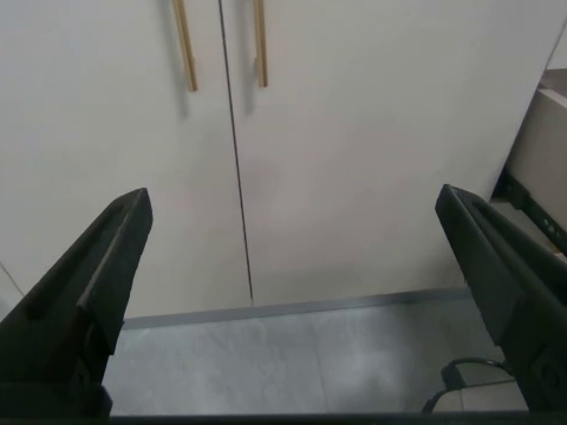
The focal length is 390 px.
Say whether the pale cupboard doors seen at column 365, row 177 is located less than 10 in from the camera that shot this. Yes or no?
no
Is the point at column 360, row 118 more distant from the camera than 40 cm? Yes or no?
yes
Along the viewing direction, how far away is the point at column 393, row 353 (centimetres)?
~78.0 cm
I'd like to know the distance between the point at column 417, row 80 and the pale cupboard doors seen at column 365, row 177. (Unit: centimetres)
~15.1 cm
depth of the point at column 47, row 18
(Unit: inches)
~15.3 in
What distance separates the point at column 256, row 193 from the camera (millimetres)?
~572 mm
